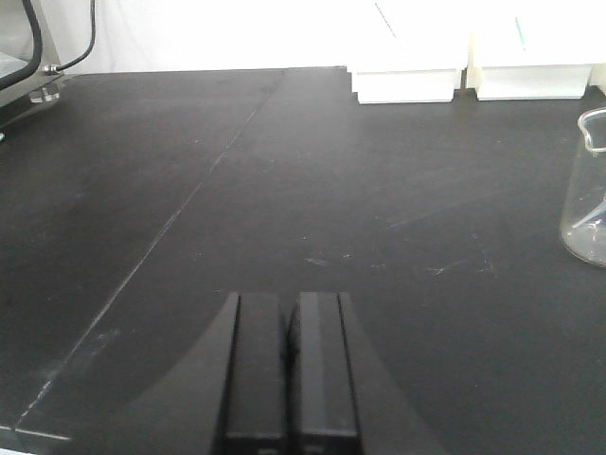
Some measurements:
closer to viewer the point at column 19, row 334 vs the point at column 576, row 336 ... the point at column 576, row 336
lens-to-point at column 327, row 182 distance ... 19.0 inches
the point at column 483, row 408 z distance from camera ... 9.7 inches
the point at column 451, row 421 observed depth ... 9.5 inches
the point at column 100, row 221 z distance from camera ... 17.9 inches
the point at column 327, row 182 distance from the point at column 451, row 421 ... 11.0 inches
